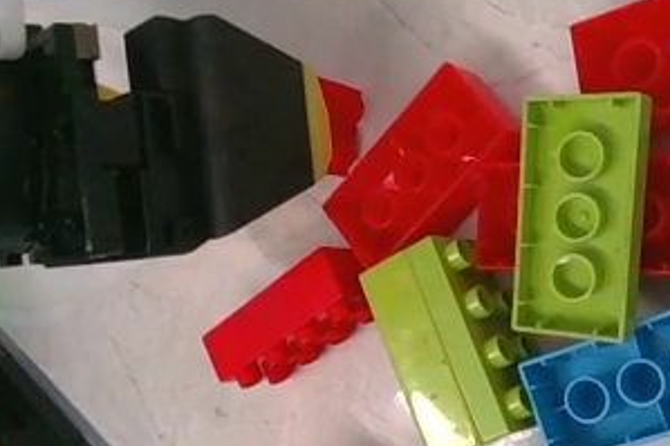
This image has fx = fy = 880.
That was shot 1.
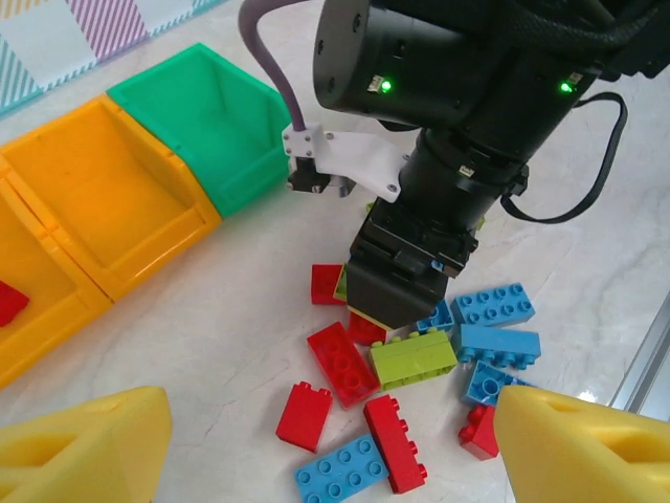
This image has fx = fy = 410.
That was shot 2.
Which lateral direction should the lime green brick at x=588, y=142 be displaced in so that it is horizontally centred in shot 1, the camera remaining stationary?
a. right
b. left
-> b
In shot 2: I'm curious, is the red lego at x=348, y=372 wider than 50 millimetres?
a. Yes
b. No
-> b
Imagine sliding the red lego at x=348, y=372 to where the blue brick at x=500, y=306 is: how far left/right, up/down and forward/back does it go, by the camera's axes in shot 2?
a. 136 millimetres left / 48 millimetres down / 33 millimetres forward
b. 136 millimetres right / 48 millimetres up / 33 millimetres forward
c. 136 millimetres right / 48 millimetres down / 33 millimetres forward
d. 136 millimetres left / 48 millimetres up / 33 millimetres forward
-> b
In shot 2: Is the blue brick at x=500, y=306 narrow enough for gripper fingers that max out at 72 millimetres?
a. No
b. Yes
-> b
